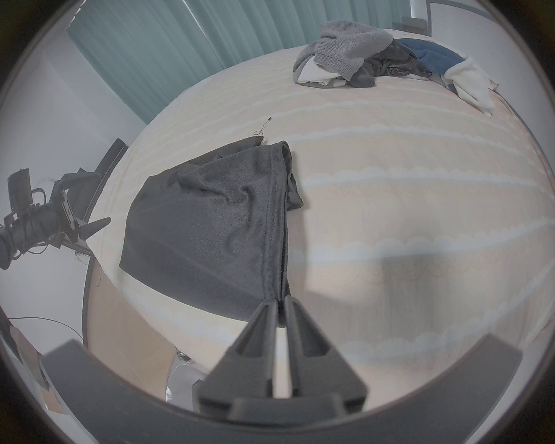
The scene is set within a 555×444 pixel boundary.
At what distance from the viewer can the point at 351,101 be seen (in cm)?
19.1

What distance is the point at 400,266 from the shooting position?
0.095 meters

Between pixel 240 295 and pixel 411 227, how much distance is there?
6.13 inches

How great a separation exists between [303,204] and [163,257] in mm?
169

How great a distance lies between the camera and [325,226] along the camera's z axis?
5.05 inches

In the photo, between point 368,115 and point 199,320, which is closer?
point 199,320

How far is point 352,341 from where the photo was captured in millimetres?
85

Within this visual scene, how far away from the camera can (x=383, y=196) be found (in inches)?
4.78

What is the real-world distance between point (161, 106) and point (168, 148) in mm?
2099

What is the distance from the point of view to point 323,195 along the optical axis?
0.462ft

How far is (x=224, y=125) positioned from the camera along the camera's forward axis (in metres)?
0.267

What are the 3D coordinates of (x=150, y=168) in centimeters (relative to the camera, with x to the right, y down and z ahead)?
(-35.4, -14.8, 32.5)

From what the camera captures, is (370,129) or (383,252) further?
(370,129)

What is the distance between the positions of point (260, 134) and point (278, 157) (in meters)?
0.104

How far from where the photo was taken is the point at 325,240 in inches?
4.86

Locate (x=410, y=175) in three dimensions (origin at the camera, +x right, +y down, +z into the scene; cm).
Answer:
(13.8, -4.9, 12.0)

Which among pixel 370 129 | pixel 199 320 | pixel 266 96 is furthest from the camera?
pixel 266 96

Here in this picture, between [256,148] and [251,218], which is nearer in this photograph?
[251,218]

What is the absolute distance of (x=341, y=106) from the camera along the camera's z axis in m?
0.191

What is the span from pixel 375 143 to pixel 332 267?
0.152 meters

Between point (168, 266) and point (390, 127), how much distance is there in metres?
0.323

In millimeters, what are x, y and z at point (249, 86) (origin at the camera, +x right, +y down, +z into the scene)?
(-85, -410, 352)

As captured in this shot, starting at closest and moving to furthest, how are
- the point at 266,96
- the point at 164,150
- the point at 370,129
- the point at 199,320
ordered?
1. the point at 199,320
2. the point at 370,129
3. the point at 266,96
4. the point at 164,150
